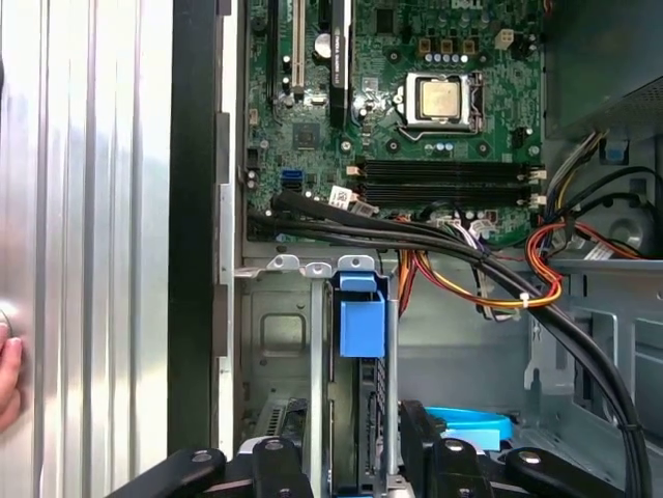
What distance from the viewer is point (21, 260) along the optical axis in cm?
34.0

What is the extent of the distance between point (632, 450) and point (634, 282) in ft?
0.304

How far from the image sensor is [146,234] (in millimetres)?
343

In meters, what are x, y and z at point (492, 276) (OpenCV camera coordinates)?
(0.108, 0.015, 0.275)

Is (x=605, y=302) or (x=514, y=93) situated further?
(x=514, y=93)

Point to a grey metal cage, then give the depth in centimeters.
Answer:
(275, 332), 34.4 centimeters

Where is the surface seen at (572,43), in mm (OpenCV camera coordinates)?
(186, -164, 314)

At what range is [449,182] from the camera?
332 millimetres

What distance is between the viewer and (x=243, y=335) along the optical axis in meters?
0.342

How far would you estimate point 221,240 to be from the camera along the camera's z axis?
18.1 cm

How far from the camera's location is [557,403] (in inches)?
12.52

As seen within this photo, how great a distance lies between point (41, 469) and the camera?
33.9 centimetres

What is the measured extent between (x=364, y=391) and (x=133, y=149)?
28.1 cm

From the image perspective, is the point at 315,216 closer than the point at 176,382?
No

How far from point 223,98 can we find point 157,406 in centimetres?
27.3

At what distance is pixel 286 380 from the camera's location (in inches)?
13.51

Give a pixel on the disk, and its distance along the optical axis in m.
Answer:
[359,410], 0.197 m

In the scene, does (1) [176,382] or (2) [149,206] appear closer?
(1) [176,382]

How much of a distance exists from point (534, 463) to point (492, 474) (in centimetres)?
1.1
